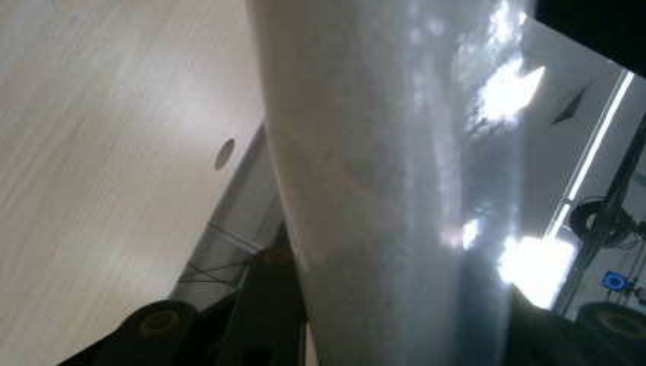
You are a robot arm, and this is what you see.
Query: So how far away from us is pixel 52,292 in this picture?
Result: The camera is 25.6 cm from pixel 52,292.
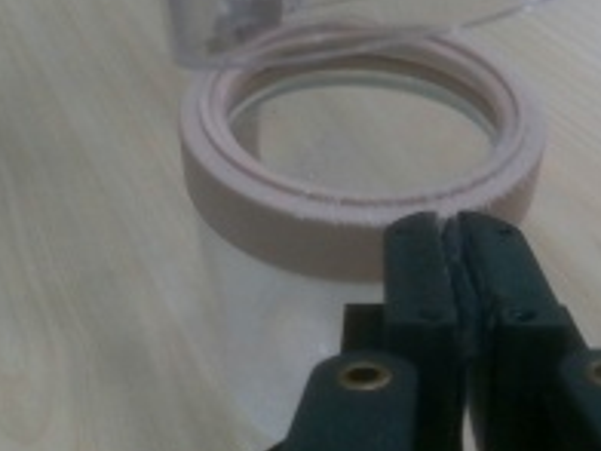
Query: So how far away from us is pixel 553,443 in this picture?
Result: The camera is 7.1 cm from pixel 553,443.
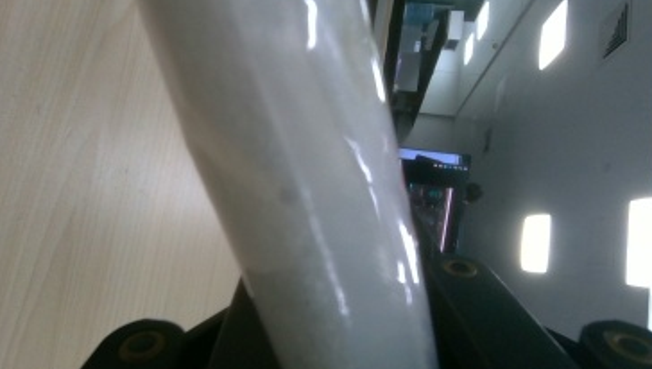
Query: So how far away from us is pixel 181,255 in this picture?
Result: The camera is 34.1 cm from pixel 181,255.
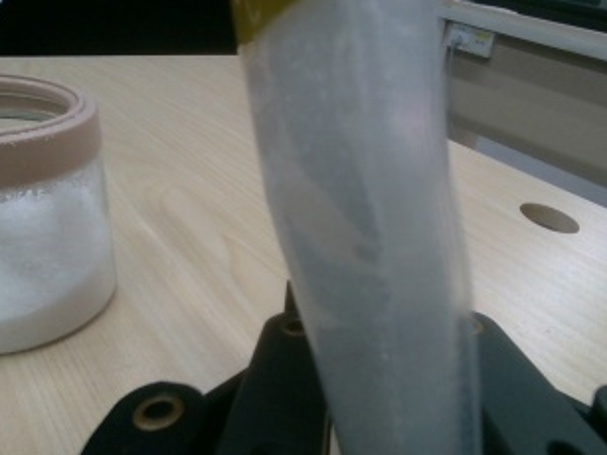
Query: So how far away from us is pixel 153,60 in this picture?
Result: The camera is 60.6 cm from pixel 153,60.
